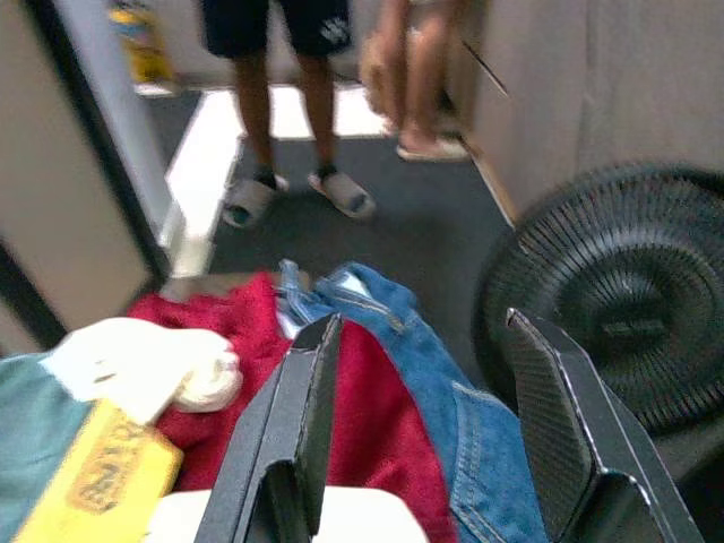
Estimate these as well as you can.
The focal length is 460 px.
- What is the direct line distance between the red garment located at [373, 425] and point [567, 240] (metres)? Tell me briefly.
- About 0.366 metres apart.
- please estimate depth for the red garment located at [373, 425]
Give it in metres. Tell me briefly.
- Depth: 0.206 metres.
- I want to know how far point [301, 341] is from the camera. Give it in metres. Answer in a sentence.
- It's roughly 0.093 metres from the lens.
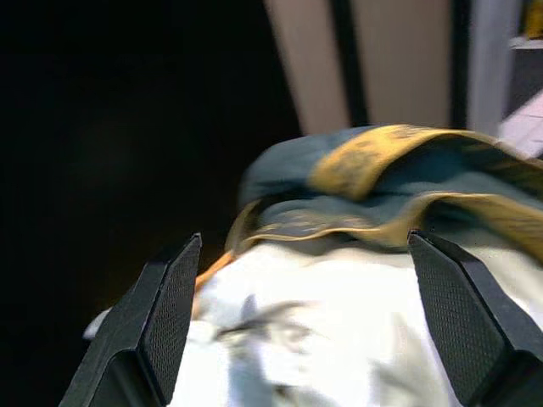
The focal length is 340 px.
- What is the direct line distance between point [489, 47] and the white cloth located at [322, 331] (metres)? Tell me briefly.
- About 1.049 metres apart.
- please estimate depth for the white cloth located at [322, 331]
Give it in metres. Tell me briefly.
- Depth: 0.140 metres.
- I want to know how far point [435, 78] is from the camera. Give it in metres. Answer in a sentence.
- It's roughly 0.880 metres from the lens.
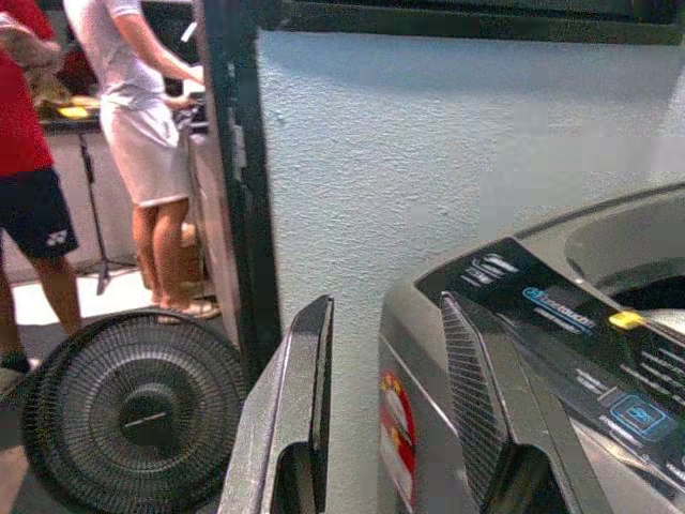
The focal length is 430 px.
- What is the direct line distance between the control panel located at [578, 321] and point [259, 442] (metres)? Tell me briefly.
- About 0.233 metres apart.
- please estimate depth for the control panel located at [578, 321]
Give it in metres. Tell me briefly.
- Depth: 0.247 metres.
- I want to know how far point [51, 438] is from the camera. Give it in metres. Answer in a sentence.
- It's roughly 0.652 metres from the lens.
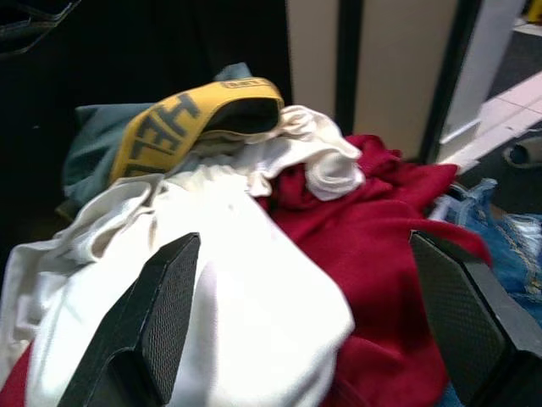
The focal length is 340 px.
- What is the direct line distance between point [478, 129] and the white garment located at [211, 314] (metres)? Tell me briefly.
- About 1.242 metres apart.
- please estimate depth for point [171, 207]
Give it in metres. Tell me briefly.
- Depth: 0.173 metres.
- I want to know how far the white garment located at [211, 314] is from the camera. Give it in metres. Answer in a sentence.
- It's roughly 0.122 metres from the lens.
